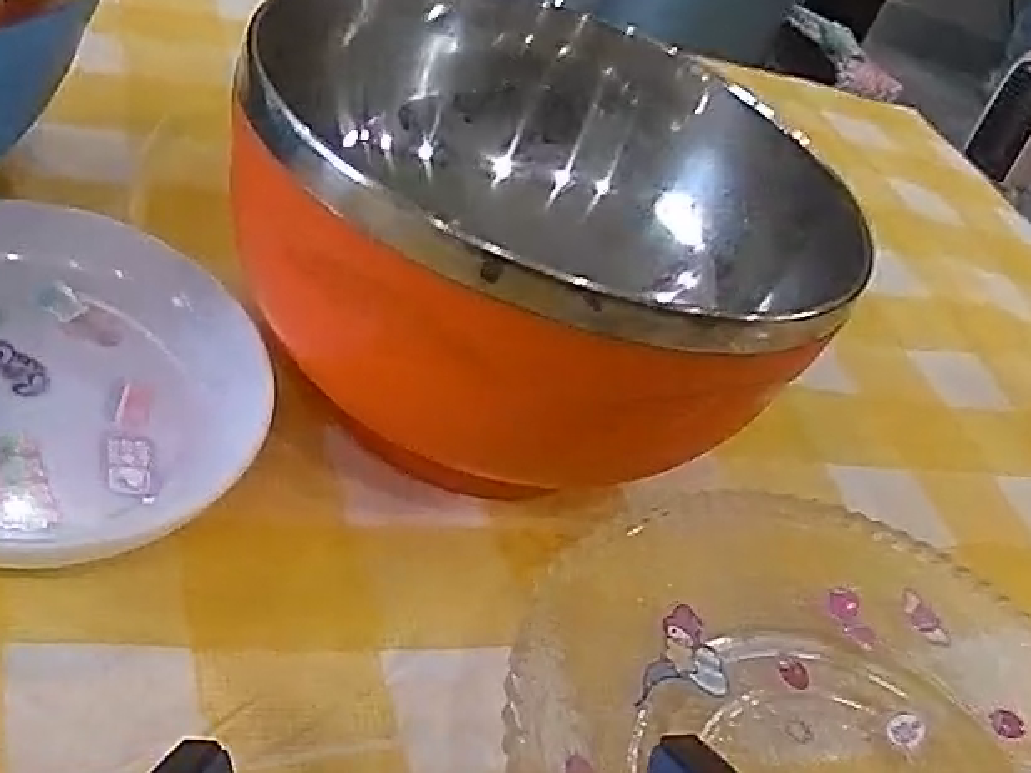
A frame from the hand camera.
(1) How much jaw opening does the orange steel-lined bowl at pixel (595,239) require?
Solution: 10.1 centimeters
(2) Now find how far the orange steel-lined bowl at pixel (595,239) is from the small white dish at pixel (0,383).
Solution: 12.1 centimeters
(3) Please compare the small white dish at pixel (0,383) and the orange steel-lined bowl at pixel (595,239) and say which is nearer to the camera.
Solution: The small white dish
